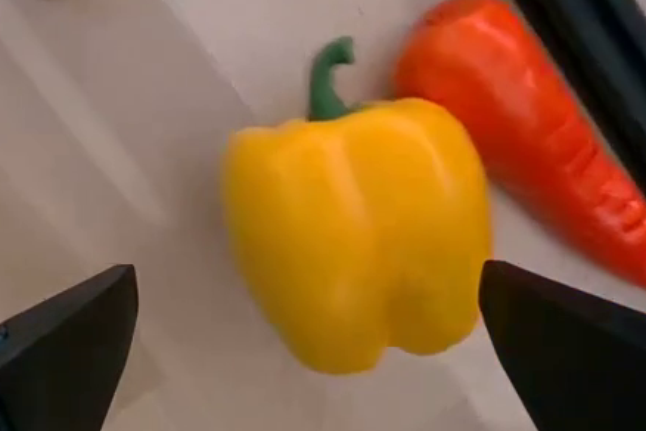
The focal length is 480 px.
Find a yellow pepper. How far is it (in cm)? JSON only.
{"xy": [354, 194], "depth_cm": 11.8}
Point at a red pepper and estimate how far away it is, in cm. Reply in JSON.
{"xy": [475, 68], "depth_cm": 13.9}
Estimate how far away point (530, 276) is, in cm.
9.4
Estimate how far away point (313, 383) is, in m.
0.19
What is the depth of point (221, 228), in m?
0.19
